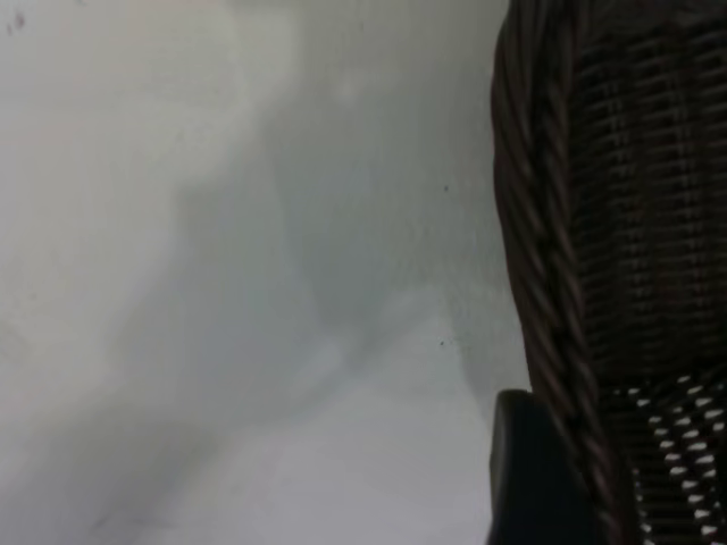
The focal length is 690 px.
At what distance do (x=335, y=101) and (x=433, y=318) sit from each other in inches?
3.61

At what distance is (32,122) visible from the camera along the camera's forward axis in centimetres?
24.5

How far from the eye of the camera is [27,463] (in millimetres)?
282

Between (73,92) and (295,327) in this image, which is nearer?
(73,92)

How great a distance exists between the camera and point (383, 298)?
0.273m

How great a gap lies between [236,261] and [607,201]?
0.140 m

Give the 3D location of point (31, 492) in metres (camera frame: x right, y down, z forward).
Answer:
(-0.138, 0.086, 0.285)

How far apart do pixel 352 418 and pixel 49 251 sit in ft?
0.435

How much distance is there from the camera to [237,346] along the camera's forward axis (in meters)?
0.274

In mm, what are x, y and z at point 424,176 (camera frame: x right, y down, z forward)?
(20, -39, 260)

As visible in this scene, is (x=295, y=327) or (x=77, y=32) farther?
(x=295, y=327)

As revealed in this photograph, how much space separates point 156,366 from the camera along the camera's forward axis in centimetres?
27.4

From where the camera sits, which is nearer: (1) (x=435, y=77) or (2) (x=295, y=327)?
(1) (x=435, y=77)

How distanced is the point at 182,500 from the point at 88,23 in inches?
7.36

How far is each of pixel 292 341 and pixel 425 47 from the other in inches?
4.77

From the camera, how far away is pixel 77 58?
0.240 m

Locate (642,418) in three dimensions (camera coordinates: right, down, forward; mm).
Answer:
(107, 55, 278)

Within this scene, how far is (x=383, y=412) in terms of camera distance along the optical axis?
0.941 ft

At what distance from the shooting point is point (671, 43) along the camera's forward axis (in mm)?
246

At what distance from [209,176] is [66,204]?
0.171ft

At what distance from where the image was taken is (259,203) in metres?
0.258
